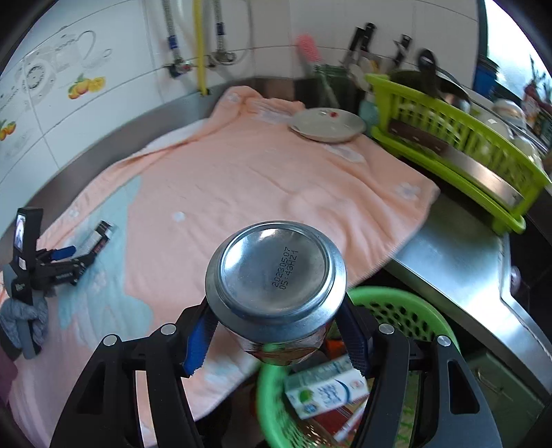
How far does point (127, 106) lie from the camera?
1.172 ft

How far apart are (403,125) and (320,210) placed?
22.7 centimetres

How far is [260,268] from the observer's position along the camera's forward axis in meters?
0.09

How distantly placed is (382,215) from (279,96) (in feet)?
1.62

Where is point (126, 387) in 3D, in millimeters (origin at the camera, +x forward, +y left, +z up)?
(44, 50, -51)

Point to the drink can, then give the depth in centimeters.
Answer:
(276, 293), 8.4 centimeters

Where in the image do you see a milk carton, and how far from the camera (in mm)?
(324, 393), 219 mm

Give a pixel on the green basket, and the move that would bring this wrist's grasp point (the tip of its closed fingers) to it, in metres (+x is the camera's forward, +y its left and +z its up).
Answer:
(396,303), offset (0.120, -0.167, -0.060)

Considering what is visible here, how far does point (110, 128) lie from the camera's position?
13.98 inches

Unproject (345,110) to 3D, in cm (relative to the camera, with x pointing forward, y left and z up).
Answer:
(52.4, -20.7, 36.5)

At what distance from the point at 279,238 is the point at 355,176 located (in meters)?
0.28

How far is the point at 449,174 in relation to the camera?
27.5 centimetres

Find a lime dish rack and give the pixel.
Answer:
(459, 137)

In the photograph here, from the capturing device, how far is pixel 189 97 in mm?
451

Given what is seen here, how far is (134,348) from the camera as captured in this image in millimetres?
62

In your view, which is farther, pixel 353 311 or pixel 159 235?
pixel 159 235

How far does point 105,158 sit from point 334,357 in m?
0.64

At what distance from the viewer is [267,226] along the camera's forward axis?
0.339 feet

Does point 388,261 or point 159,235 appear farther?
point 159,235

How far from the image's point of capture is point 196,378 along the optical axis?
16.6 centimetres

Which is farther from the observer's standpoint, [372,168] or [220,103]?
[220,103]
